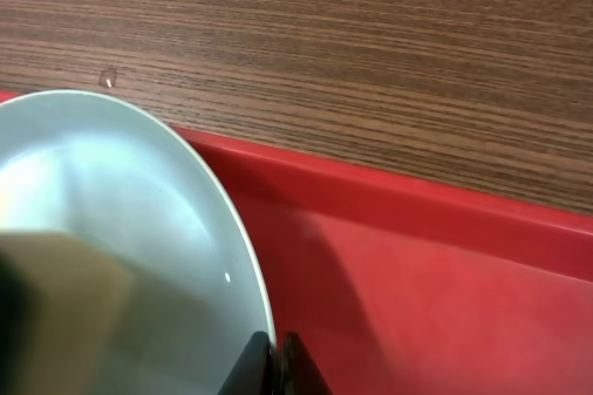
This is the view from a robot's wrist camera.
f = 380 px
[request] Estimate the straight-line distance from the gripper tips to the red tray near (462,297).
[reply] around 6.1 cm
